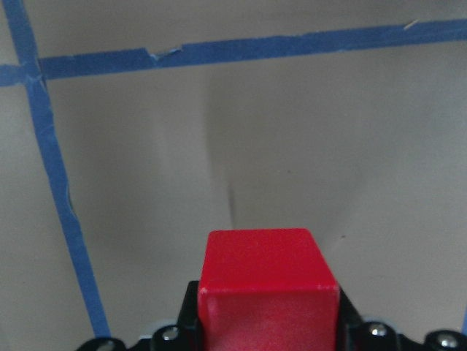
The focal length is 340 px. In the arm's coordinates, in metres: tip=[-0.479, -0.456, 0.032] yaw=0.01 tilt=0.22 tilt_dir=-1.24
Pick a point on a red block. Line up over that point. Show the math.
Red block: at (268, 292)
Spot straight below the gripper: (251, 250)
Offset right in the picture ≈ -0.003 m
Offset up in the picture ≈ 0.029 m, ignoring height (the point only appears below the landing spot because of the viewpoint)
Picture right, in the arm's axes = (cos(yaw), sin(yaw)) = (cos(0.01), sin(0.01)) = (1.000, 0.010)
Picture up, in the arm's axes = (-sin(yaw), cos(yaw)) = (-0.010, 1.000)
Move = offset right × picture right + offset up × picture up = -0.003 × (1.000, 0.010) + 0.029 × (-0.010, 1.000) = (-0.003, 0.029) m
Goal = tip + move = (-0.479, -0.456) + (-0.003, 0.029) = (-0.482, -0.427) m
Length of the move = √((-0.003)² + 0.029²) = 0.029 m
Lined up already (within 0.02 m)? 0.029 ≥ 0.02, so no
